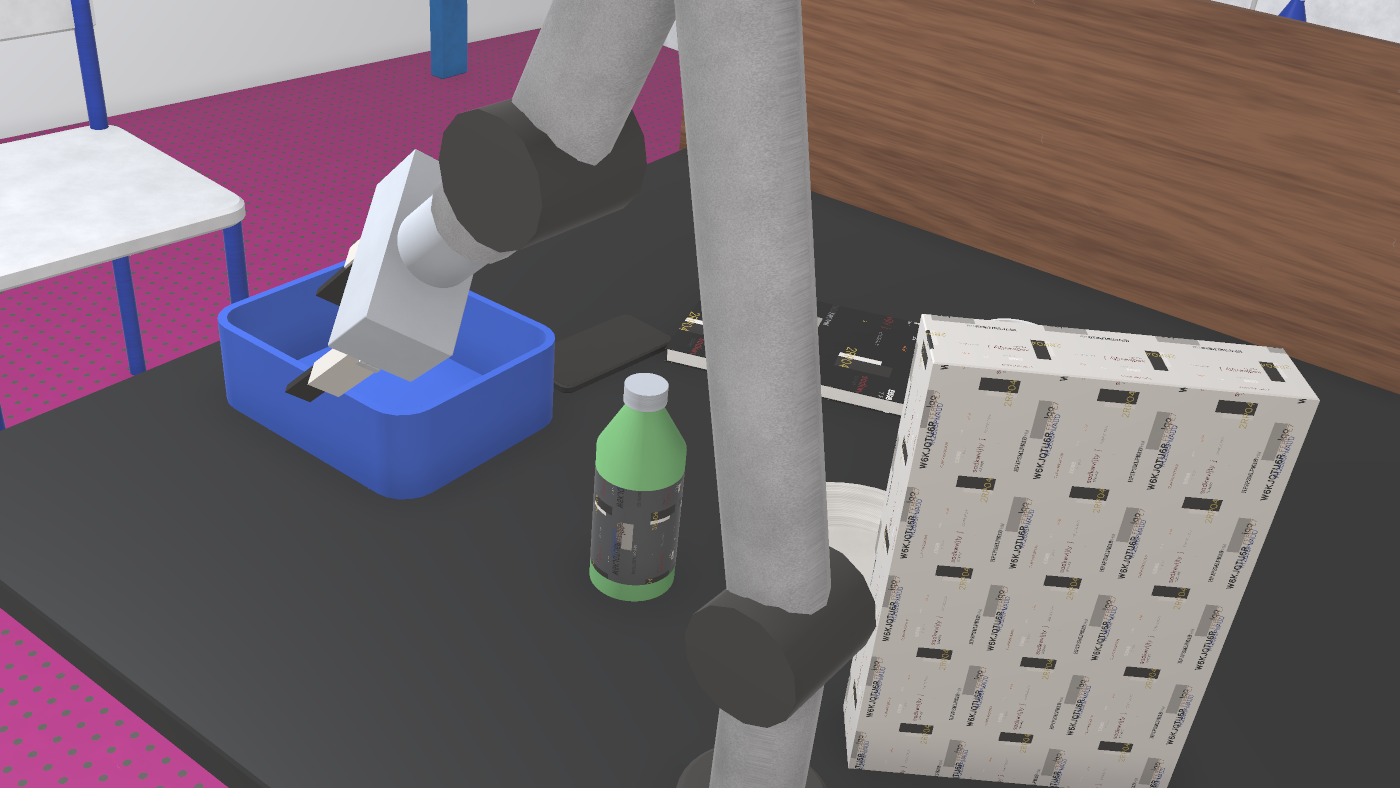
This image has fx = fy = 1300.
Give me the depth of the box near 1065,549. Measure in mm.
727 mm
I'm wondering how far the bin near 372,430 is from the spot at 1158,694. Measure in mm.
587 mm
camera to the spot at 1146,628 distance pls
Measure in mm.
754 mm
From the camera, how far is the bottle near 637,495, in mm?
892 mm
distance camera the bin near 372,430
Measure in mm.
994 mm
